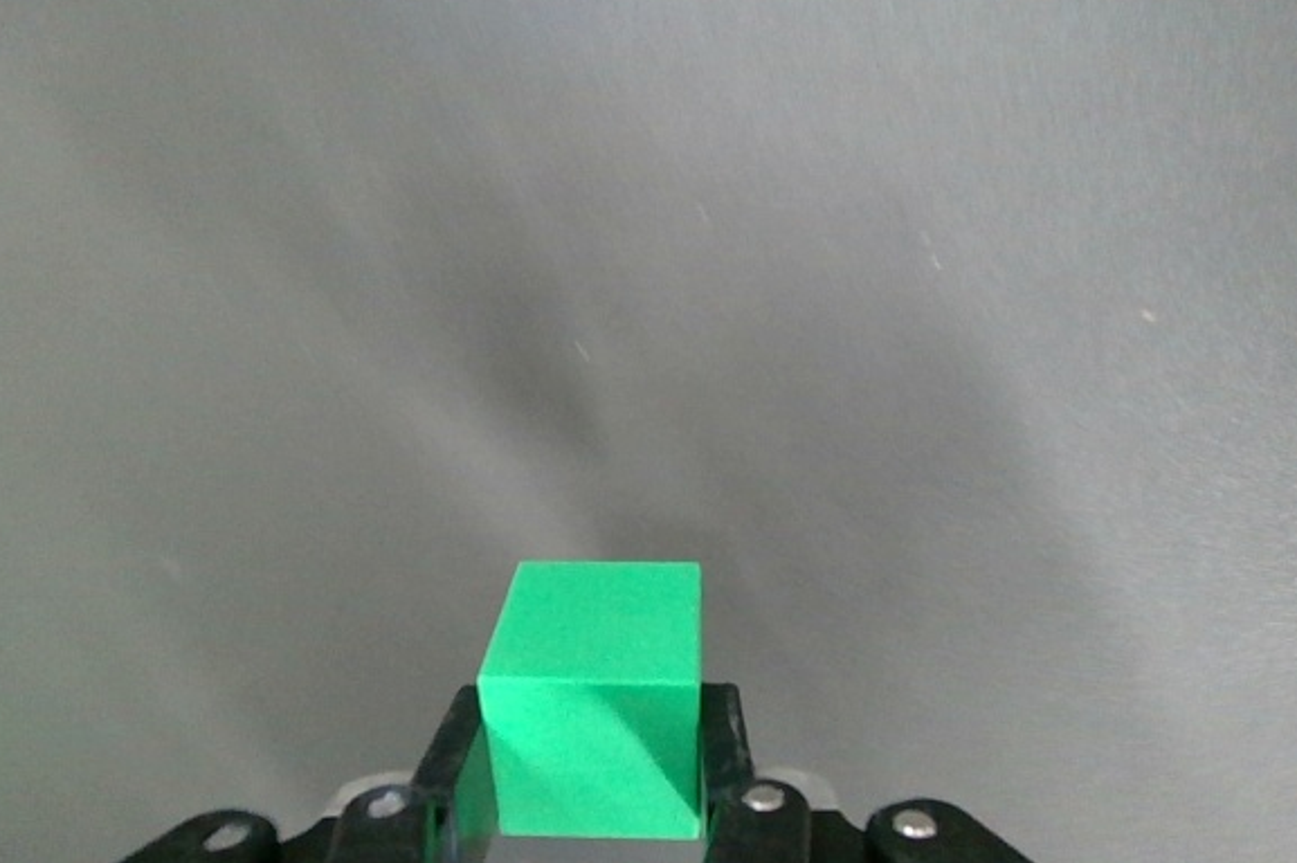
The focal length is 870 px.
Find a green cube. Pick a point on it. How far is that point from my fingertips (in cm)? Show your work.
Where the fingertips would meet: pixel (599, 772), depth ≈ 16.4 cm
Green cube: pixel (590, 682), depth ≈ 13.8 cm
Forward = object depth - fingertip depth = 13.8 - 16.4 = -2.6 cm
Right of the fingertips ≈ 0.0 cm
Down from the fingertips ≈ -2.4 cm
Distance = sqrt(forward^2 + right^2 + down^2) = sqrt((-2.6)^2 + 0.0^2 + (-2.4)^2) = 3.5 cm
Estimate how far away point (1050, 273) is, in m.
0.19
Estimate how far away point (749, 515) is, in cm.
22.8
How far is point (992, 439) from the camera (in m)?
0.21
